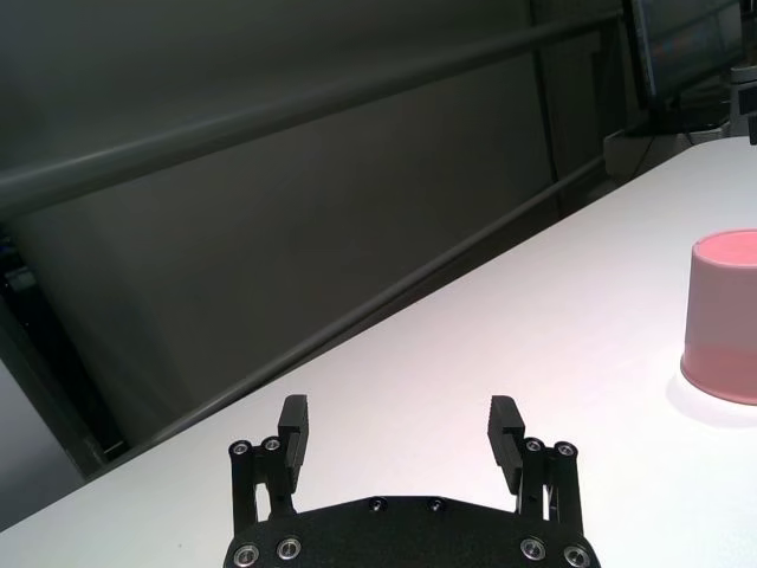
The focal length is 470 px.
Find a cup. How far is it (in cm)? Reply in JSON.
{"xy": [724, 312], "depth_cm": 24.0}
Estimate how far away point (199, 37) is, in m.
0.768
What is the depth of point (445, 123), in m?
1.135
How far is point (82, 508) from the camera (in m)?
0.335
